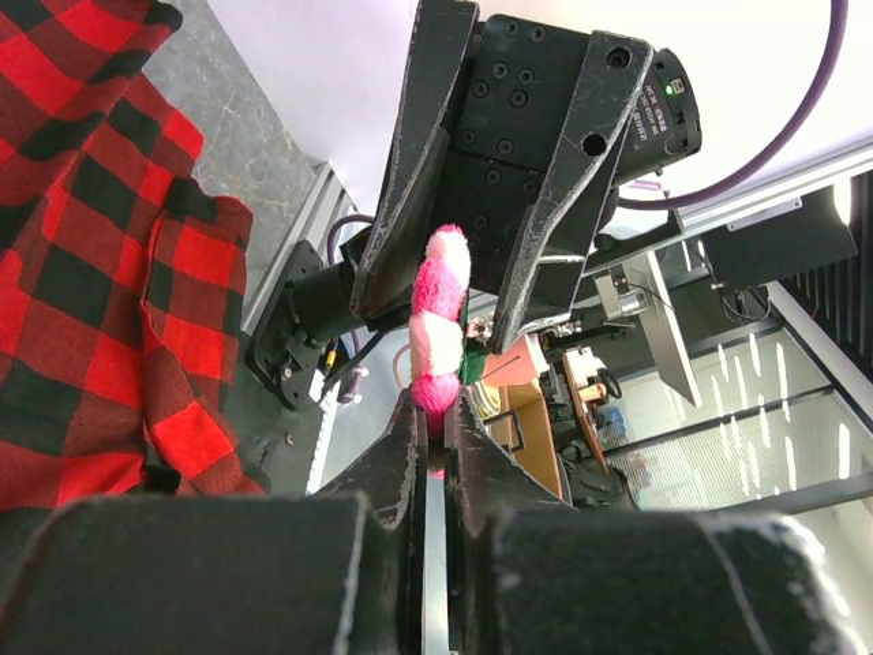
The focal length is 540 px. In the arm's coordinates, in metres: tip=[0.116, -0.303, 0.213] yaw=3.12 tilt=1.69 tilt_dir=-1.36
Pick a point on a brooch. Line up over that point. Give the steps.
Brooch: at (439, 321)
Where the gripper would land: left of the picture
Gap right in the picture ≈ -0.028 m (as if seen from straight overhead; perspective puts the point's pixel right of the landing spot)
Gap up in the picture ≈ -0.008 m
Picture right, in the arm's axes = (cos(yaw), sin(yaw)) = (cos(3.12), sin(3.12)) = (-1.000, 0.022)
Picture up, in the arm's axes = (-sin(yaw), cos(yaw)) = (-0.022, -1.000)
Move = gap right × picture right + gap up × picture up = -0.028 × (-1.000, 0.022) + (-0.008) × (-0.022, -1.000) = (0.028, 0.007) m
New position = tip + move = (0.116, -0.303) + (0.028, 0.007) = (0.144, -0.296) m
Distance to move = √(0.028² + 0.007²) = 0.029 m
Lined up before the move (within 0.02 m)? 0.029 ≥ 0.02, so no
